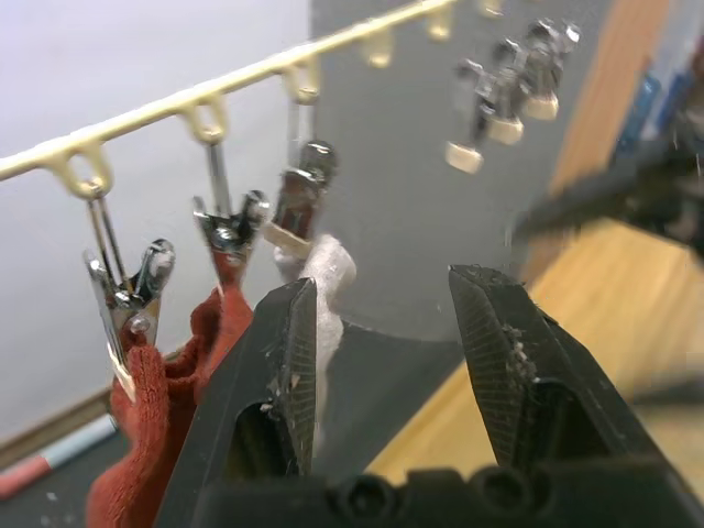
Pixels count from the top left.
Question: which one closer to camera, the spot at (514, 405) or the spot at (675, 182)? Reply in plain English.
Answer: the spot at (514, 405)

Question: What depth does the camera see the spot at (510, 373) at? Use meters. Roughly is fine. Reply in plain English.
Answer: 0.07 m, roughly.

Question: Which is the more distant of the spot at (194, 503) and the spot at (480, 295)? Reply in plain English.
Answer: My answer is the spot at (480, 295).

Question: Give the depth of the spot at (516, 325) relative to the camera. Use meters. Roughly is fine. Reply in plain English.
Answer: Depth: 0.07 m.

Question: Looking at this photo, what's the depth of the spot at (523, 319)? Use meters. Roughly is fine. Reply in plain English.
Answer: Depth: 0.07 m.

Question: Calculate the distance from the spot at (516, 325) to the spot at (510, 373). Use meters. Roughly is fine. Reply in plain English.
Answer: Roughly 0.01 m in a straight line.

